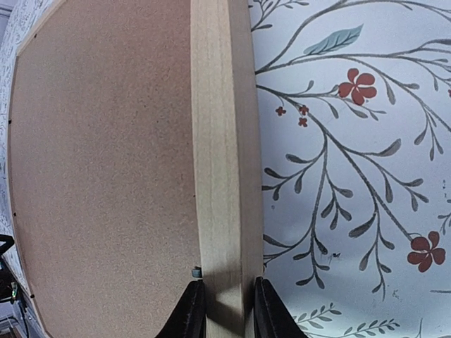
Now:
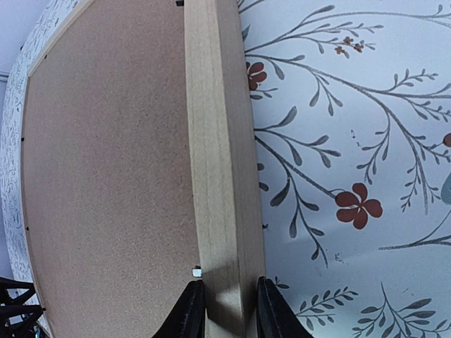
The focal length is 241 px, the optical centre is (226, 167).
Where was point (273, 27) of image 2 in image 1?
[390, 39]
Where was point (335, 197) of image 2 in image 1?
[412, 240]
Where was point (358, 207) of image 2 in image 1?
[427, 253]
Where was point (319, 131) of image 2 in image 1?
[416, 172]
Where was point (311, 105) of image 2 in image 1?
[415, 143]
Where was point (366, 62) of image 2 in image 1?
out of view
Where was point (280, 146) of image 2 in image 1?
[375, 177]
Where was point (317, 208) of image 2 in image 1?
[393, 247]
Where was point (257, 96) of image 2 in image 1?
[361, 114]
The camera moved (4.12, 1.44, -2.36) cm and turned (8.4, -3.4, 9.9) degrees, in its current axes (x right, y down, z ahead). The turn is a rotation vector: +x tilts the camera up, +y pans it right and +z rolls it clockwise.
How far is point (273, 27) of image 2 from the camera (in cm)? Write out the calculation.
Match in image 1: (390, 39)
Lens distortion: too large to triangulate
Estimated depth ≈ 10.2 cm
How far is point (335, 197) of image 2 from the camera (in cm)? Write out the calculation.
Match in image 1: (412, 240)
Lens distortion: too large to triangulate
Estimated depth ≈ 9.0 cm
